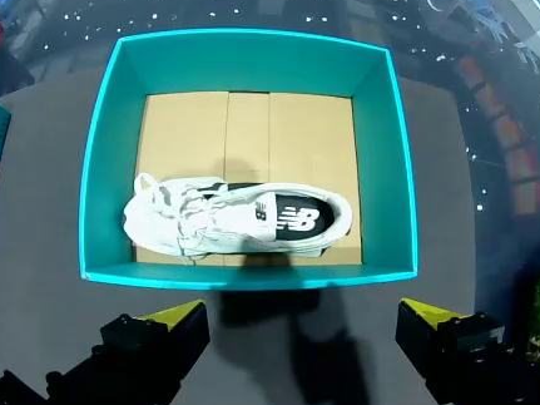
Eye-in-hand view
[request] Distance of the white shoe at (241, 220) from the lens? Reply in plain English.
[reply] The z-distance from the camera to the white shoe at (241, 220) is 11.0 inches.
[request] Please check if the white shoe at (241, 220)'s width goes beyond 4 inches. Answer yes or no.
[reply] No
